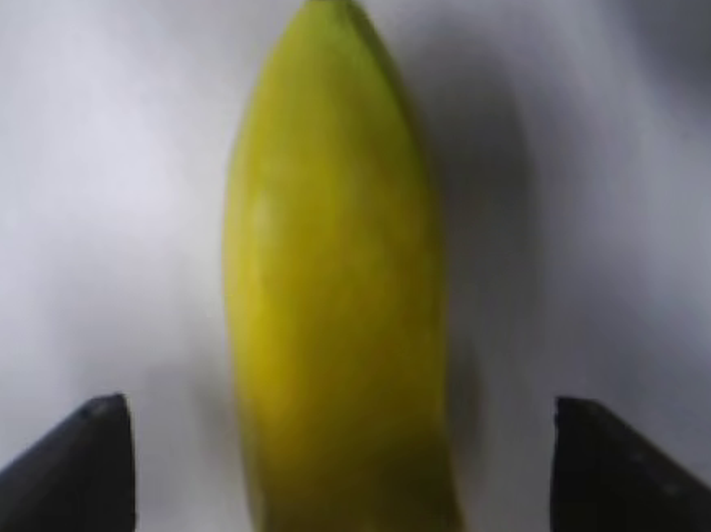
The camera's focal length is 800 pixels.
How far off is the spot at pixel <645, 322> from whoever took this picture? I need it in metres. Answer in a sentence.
The spot at pixel <645, 322> lies at roughly 0.149 m from the camera.
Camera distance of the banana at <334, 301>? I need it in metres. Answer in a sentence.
The estimated depth of the banana at <334, 301> from the camera is 0.110 m.
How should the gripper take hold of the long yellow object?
Close the fingers gently across its narrow sides near the middle, so it isn't squashed.
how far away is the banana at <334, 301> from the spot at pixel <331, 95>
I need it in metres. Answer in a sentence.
The segment joining the spot at pixel <331, 95> and the banana at <334, 301> has a length of 0.028 m.
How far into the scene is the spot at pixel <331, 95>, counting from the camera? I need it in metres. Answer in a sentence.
Along the camera's viewing axis, the spot at pixel <331, 95> is 0.107 m out.
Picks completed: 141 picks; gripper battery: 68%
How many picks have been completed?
141 picks
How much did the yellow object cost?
Can't tell from the photo.
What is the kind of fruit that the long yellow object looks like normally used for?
It is normally peeled and eaten as food.
